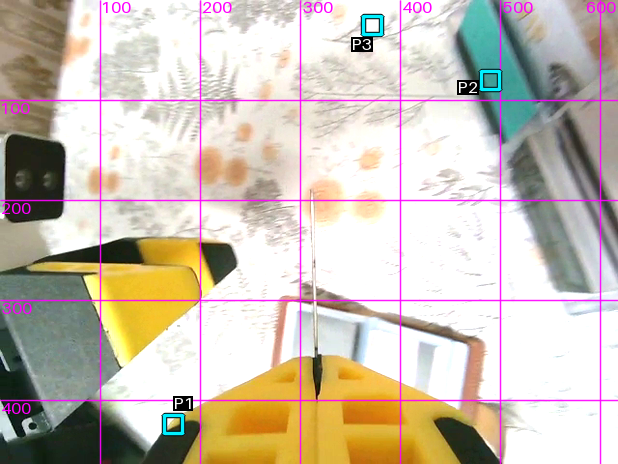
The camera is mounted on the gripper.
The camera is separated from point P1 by 2.5 inches.
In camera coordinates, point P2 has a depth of 9.2 inches.
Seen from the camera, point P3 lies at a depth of 12.0 inches.
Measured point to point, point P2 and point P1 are 9.9 inches apart.
